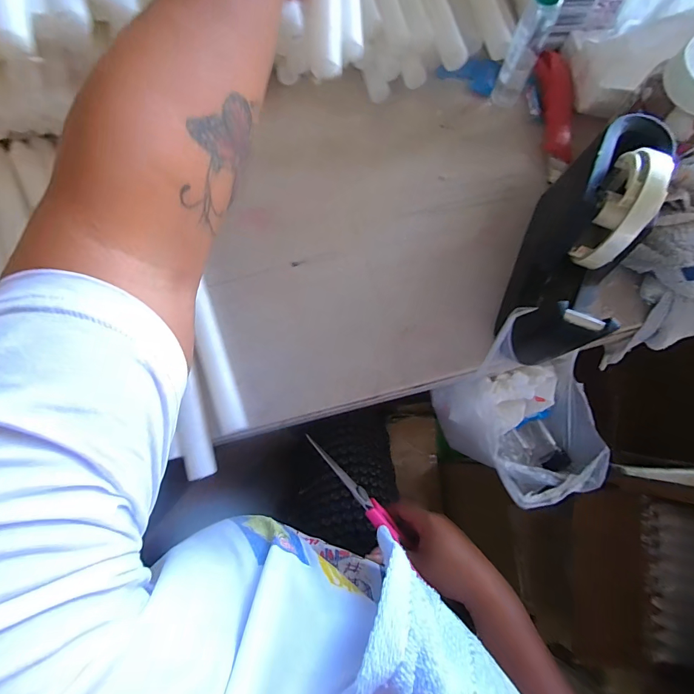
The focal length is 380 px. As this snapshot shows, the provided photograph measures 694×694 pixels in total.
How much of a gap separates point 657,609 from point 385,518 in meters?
0.528

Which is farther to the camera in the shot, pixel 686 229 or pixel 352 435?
pixel 352 435

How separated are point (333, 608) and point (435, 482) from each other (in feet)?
2.273

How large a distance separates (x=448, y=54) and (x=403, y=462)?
2.431 ft

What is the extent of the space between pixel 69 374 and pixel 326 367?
24.1 cm

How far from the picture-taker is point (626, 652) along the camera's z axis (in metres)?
0.611

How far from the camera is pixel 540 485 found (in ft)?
1.286

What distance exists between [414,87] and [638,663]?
0.881 m

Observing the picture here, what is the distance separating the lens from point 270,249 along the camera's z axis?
38.0 cm

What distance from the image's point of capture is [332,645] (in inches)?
7.82

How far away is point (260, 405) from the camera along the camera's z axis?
36.2 cm

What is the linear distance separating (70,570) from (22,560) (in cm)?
1.5

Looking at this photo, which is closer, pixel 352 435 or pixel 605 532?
pixel 352 435

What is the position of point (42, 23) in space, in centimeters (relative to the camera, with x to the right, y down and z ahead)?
(-22.3, -23.7, 27.8)

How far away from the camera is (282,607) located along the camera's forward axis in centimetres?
21.5

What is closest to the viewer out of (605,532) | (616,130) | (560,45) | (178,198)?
(178,198)

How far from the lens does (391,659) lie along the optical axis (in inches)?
6.84

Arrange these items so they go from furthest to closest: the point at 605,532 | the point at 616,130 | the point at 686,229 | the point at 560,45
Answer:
the point at 605,532 > the point at 560,45 > the point at 686,229 > the point at 616,130

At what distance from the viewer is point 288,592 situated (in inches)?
8.96

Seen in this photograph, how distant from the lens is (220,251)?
370mm

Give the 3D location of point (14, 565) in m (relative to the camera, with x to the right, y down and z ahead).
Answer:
(-0.107, 0.070, 0.122)

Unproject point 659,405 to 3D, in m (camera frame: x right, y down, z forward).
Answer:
(0.700, 0.131, 0.849)

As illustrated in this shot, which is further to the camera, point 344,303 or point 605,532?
point 605,532
